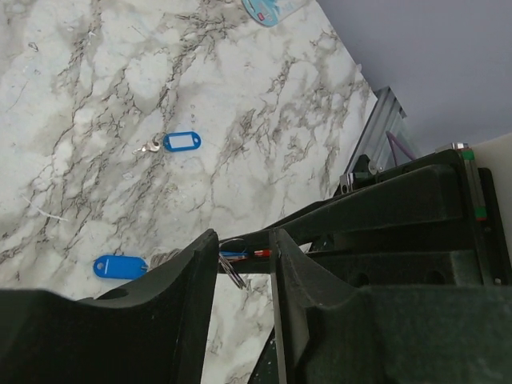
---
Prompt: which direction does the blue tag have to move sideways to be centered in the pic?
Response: Right

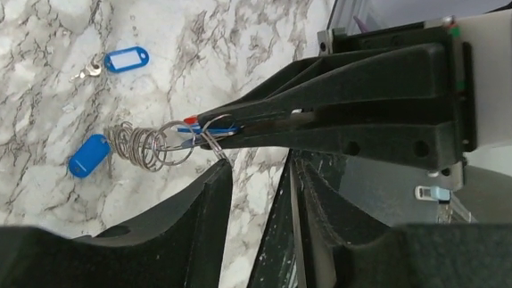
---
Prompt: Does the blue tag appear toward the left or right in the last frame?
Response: Left

